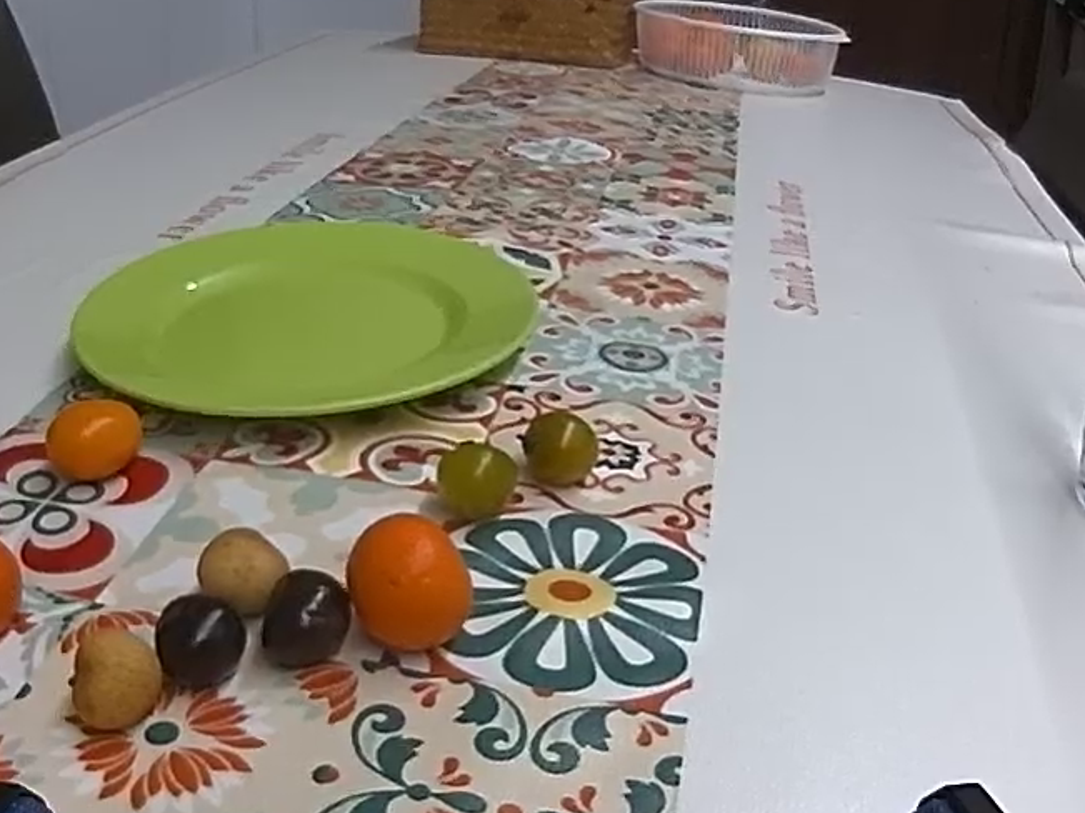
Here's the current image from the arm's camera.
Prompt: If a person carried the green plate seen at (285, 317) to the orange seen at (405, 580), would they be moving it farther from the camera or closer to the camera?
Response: closer

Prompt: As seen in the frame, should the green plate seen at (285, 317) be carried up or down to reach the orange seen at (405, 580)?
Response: down

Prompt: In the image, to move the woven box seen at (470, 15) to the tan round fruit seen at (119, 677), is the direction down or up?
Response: down

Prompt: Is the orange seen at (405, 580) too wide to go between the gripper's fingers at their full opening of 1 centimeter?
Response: yes

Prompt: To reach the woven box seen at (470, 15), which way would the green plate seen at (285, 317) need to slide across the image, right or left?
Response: right

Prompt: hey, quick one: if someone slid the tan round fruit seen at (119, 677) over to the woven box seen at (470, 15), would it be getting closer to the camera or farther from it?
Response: farther

